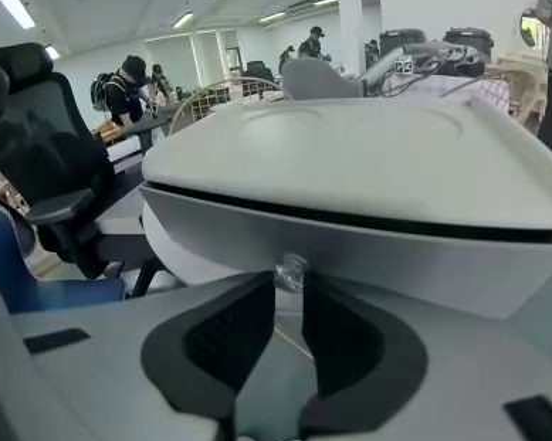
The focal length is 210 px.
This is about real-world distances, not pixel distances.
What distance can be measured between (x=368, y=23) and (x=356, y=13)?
328.0 centimetres

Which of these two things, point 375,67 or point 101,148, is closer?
point 101,148

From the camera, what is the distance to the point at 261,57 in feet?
15.789

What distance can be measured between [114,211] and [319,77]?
0.997 meters

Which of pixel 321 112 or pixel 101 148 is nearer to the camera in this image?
pixel 321 112

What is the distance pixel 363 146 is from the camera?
0.368ft

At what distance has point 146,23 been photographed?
3.306 meters

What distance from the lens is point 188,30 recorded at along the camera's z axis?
4.210m

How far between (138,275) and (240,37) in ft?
20.556

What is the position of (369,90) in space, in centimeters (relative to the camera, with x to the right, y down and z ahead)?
(56.6, -76.8, 105.7)

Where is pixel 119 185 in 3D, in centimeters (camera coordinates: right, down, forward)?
(-65.0, -11.9, 78.9)

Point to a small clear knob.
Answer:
[288, 271]

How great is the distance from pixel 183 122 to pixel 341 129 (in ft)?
13.819

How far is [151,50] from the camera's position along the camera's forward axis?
4.161 meters

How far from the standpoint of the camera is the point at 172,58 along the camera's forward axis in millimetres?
4473

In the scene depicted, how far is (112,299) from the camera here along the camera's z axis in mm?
445

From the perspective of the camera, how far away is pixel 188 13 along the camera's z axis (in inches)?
126.84

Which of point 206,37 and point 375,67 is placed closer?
point 375,67
